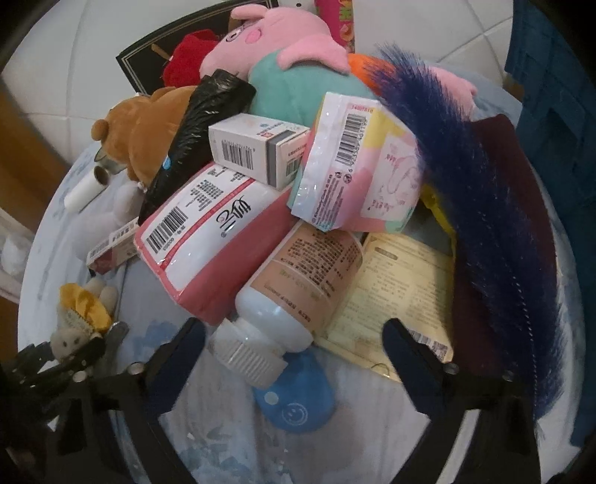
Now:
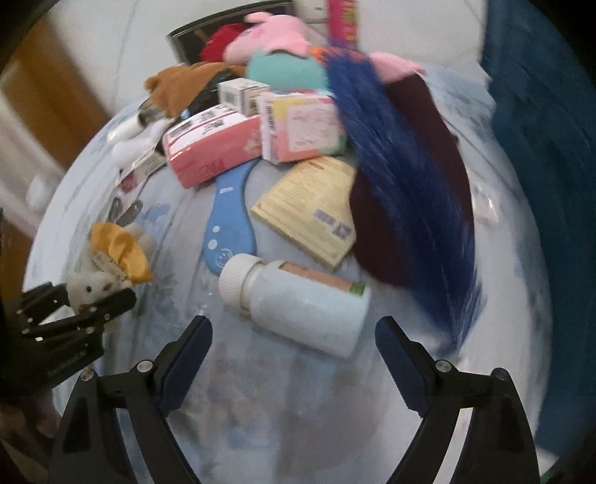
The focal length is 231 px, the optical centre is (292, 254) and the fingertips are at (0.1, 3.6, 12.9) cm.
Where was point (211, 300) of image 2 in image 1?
[288, 457]
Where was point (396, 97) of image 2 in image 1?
[488, 146]
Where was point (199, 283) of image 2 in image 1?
[265, 439]
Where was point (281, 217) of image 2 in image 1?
[362, 352]
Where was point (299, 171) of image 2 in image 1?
[367, 267]
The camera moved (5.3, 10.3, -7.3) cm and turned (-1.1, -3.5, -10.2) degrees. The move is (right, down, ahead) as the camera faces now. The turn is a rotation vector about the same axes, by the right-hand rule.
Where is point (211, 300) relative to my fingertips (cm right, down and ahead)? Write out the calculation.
Match in image 1: (288, 457)
Lens distortion: too large to triangulate
Estimated depth ≈ 19.8 cm
Right of the camera ≈ -7.4 cm
Down from the camera ≈ 4.2 cm
Offset = (right, down, depth) − fingertips = (-7.4, 4.2, 19.8) − (0.1, 3.6, 12.9) = (-7.5, 0.6, 6.9) cm
If I closed now, would that point be between the fingertips? no
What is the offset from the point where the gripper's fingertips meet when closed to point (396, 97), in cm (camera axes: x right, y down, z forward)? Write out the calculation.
Match in image 1: (488, 146)
Lens distortion: too large to triangulate
Estimated depth ≈ 15.7 cm
Right of the camera ≈ 9.4 cm
Down from the camera ≈ -14.2 cm
Offset = (right, down, depth) − fingertips = (9.4, -14.2, 15.7) − (0.1, 3.6, 12.9) = (9.3, -17.8, 2.8) cm
If I closed now, would that point be between the fingertips? no
